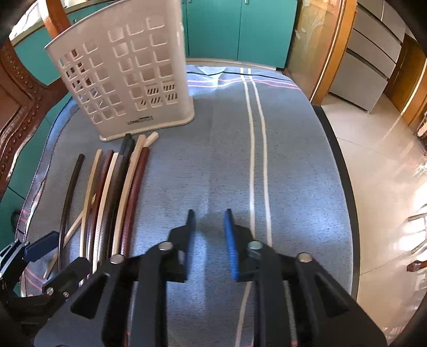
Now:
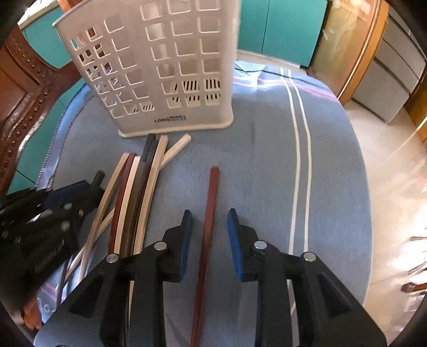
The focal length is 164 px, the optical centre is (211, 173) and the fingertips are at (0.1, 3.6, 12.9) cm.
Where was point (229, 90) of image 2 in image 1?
[183, 90]
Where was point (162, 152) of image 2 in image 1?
[136, 149]
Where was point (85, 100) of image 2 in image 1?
[71, 113]
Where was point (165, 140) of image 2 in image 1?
[138, 140]
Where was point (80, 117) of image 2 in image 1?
[66, 128]
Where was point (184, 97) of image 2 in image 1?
[148, 100]
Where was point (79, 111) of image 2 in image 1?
[65, 123]
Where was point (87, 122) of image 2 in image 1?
[73, 133]
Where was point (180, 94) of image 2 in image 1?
[144, 97]
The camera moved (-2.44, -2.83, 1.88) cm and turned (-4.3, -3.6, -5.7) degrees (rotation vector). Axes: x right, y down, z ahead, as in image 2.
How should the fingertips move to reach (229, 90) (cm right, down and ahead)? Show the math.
Match in image 1: (183, 90)
Lens distortion: too large to triangulate
Depth by eye ≈ 12.4 cm
Right of the camera ≈ 1.5 cm
Down from the camera ≈ -7.0 cm
Offset = (right, down, depth) − fingertips = (1.5, -7.0, 12.4) − (0.1, 3.6, 12.9) = (1.4, -10.6, -0.5) cm
Would the fingertips close on that exact spot? no
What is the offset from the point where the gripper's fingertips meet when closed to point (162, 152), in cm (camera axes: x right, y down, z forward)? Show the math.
Match in image 1: (136, 149)
Lens distortion: too large to triangulate
Depth by eye ≈ 14.4 cm
Right of the camera ≈ -4.5 cm
Down from the camera ≈ -2.0 cm
Offset = (right, down, depth) − fingertips = (-4.5, -2.0, 14.4) − (0.1, 3.6, 12.9) = (-4.6, -5.6, 1.5) cm
Would the fingertips close on that exact spot? no
